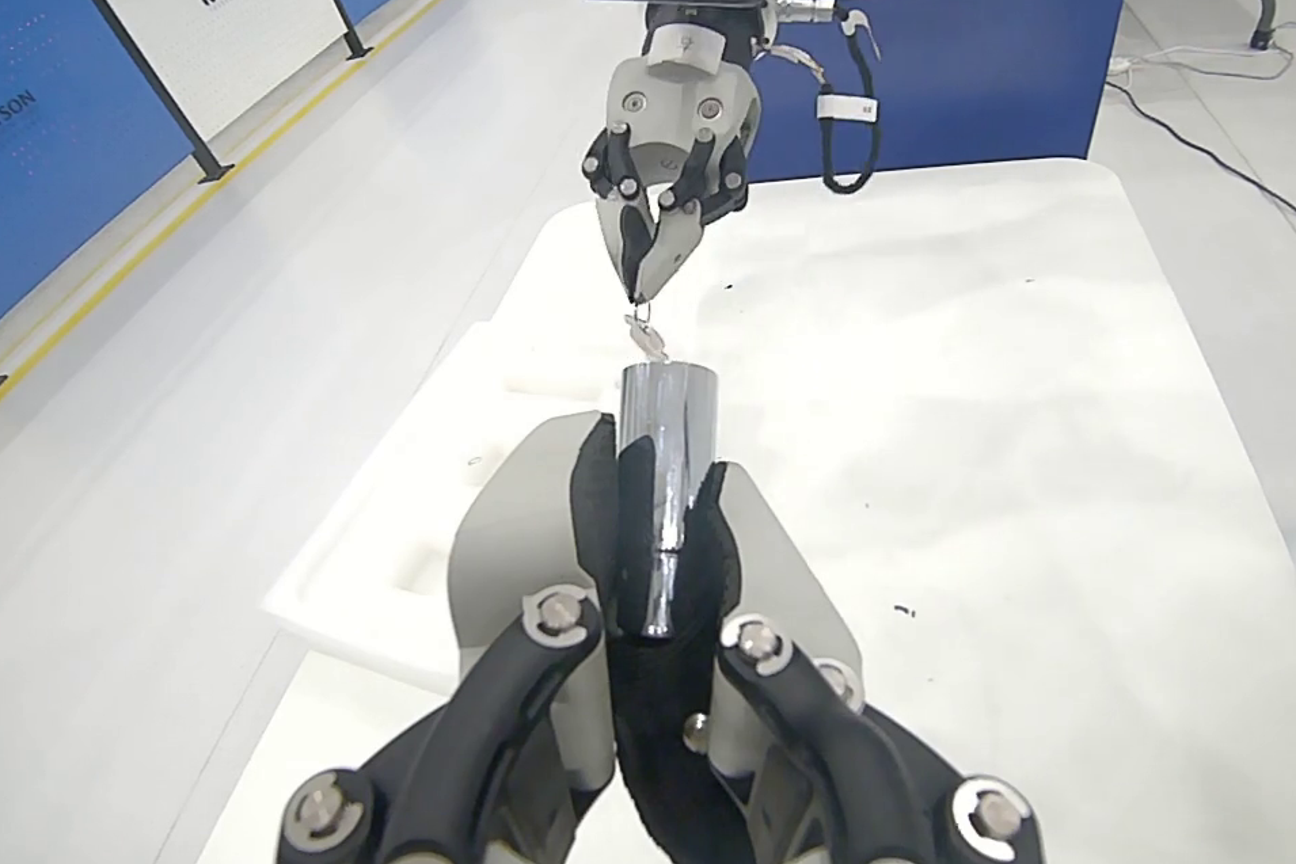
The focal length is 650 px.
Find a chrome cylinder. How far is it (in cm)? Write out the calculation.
Location: (665, 433)
Opposite edges: (659, 638), (669, 362)
Span in the image = √((669 - 659)² + (638 - 362)²) = 276 px
Actual span ≈ 5.3 cm
Distance = focal length · actual span / span in the image = 650 · 5.3 / 276 = 12.5 cm
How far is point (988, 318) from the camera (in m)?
0.511
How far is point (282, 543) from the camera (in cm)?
138.1
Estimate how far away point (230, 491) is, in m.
1.528
